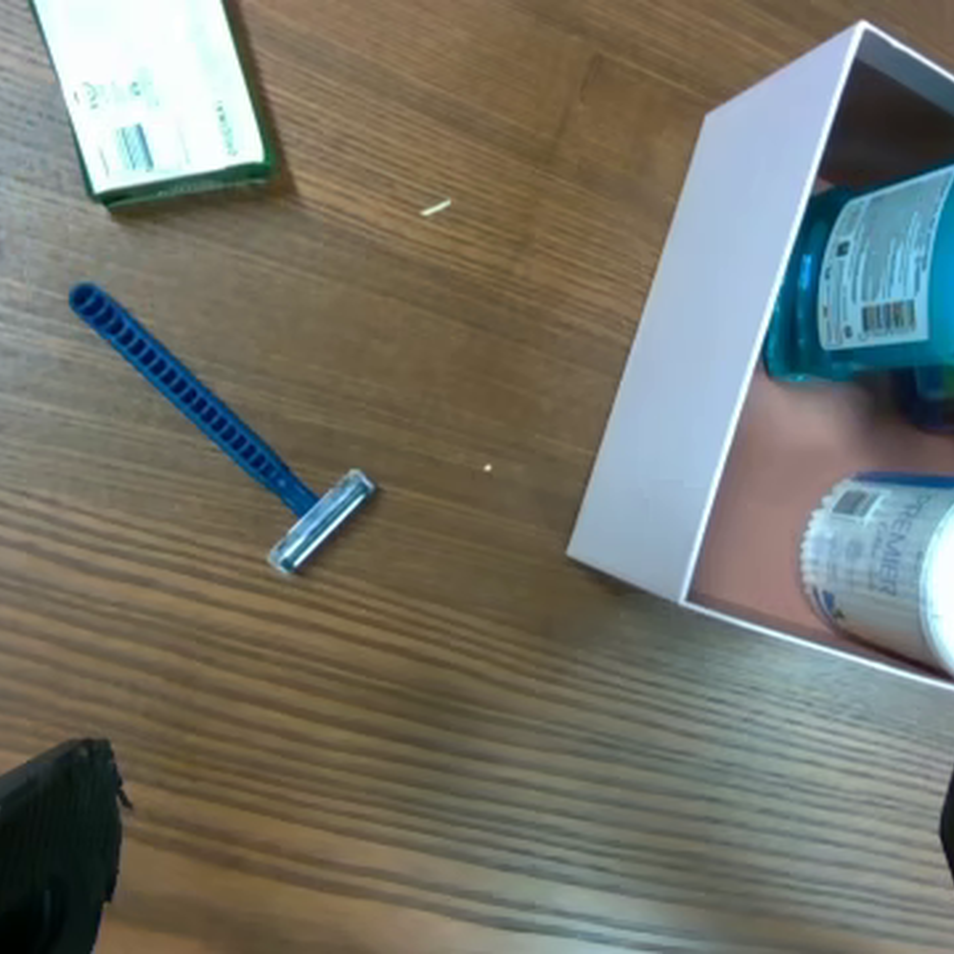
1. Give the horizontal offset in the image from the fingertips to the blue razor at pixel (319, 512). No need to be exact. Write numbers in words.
Left eight centimetres
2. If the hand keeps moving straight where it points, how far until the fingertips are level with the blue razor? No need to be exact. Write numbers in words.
Nineteen centimetres
